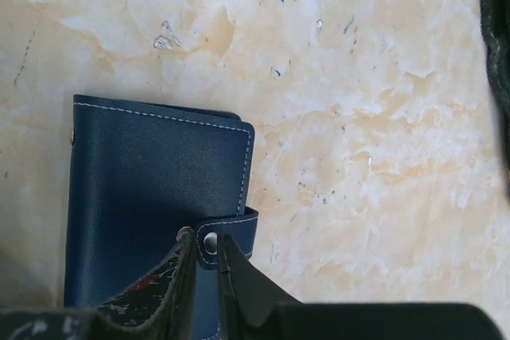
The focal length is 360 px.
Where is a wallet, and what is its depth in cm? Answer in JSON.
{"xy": [160, 157], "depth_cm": 14.7}
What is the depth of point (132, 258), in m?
0.15
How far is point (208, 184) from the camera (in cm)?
15.7
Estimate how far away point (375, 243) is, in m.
0.23
